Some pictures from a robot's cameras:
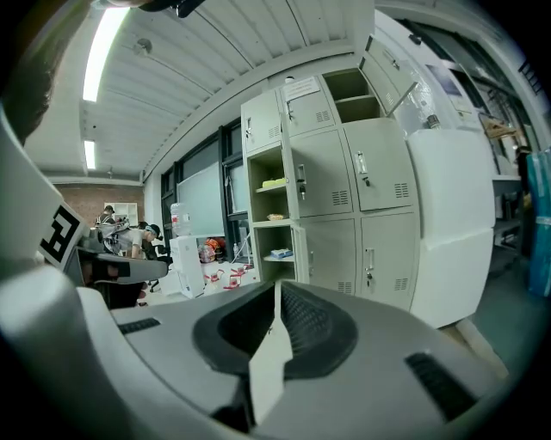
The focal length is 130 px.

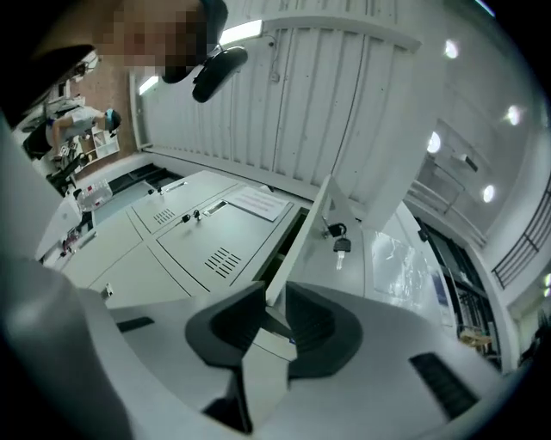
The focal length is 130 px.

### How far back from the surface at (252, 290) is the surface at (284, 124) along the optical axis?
Roughly 1.16 m.

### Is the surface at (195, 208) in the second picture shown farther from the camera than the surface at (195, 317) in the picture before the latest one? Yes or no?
Yes.

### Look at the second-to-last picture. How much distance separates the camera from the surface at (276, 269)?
Roughly 0.95 m.

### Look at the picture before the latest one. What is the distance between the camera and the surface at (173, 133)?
Roughly 1.85 m.

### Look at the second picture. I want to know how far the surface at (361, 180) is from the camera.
Roughly 1.18 m.

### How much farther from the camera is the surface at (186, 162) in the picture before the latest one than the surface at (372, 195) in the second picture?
1.37 m.

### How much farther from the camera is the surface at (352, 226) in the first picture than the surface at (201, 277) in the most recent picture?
0.29 m.

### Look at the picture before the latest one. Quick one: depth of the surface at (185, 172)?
Roughly 2.48 m.

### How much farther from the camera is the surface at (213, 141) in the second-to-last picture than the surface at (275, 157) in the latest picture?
0.45 m.

